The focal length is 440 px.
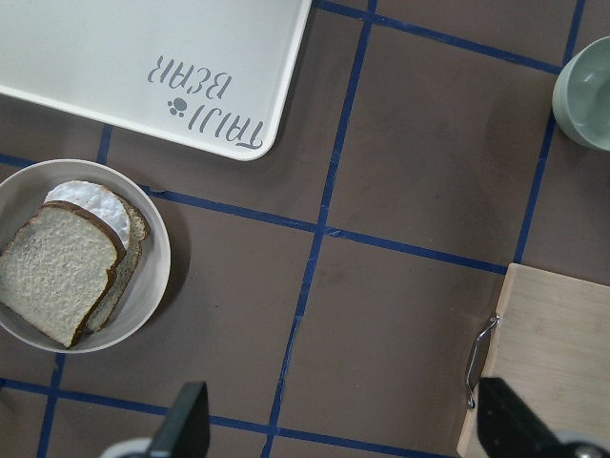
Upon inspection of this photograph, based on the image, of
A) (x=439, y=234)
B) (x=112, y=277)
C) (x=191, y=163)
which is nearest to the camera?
(x=112, y=277)

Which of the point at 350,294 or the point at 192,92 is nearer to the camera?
the point at 192,92

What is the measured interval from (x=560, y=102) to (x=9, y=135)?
0.590 meters

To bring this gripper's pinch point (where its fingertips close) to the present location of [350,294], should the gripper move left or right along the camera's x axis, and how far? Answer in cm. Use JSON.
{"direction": "right", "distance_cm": 3.8}

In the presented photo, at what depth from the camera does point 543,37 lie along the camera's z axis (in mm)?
502

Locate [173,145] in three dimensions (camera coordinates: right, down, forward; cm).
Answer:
(-14.3, -9.0, 47.5)

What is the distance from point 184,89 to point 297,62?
4.90 inches

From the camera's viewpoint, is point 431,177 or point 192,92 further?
point 431,177

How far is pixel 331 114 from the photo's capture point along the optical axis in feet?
1.598

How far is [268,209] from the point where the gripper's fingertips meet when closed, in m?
0.343

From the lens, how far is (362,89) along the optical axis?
48.8 cm

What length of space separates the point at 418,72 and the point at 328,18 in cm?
11.5

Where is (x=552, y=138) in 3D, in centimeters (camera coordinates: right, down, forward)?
(28.4, -10.5, 51.2)

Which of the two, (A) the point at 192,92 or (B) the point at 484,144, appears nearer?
(A) the point at 192,92

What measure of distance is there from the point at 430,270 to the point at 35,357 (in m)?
0.449

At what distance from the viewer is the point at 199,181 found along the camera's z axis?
0.481 meters

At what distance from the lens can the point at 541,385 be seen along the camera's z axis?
0.510 metres

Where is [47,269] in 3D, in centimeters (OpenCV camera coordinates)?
(-26.5, 4.1, 45.1)

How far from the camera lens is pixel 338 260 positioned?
501 millimetres

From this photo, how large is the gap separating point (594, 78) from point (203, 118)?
17.21 inches

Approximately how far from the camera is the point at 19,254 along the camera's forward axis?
446 mm

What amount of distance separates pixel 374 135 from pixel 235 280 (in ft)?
0.730

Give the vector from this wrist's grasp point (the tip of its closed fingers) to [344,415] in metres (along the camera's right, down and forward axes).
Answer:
(0.032, 0.159, 0.356)

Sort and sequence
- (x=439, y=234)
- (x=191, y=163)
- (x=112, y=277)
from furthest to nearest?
(x=439, y=234), (x=191, y=163), (x=112, y=277)

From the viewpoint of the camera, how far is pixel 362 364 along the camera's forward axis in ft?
1.683

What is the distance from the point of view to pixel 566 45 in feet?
1.656

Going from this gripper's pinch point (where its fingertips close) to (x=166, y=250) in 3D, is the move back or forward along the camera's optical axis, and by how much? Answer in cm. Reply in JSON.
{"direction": "forward", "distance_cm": 30.6}
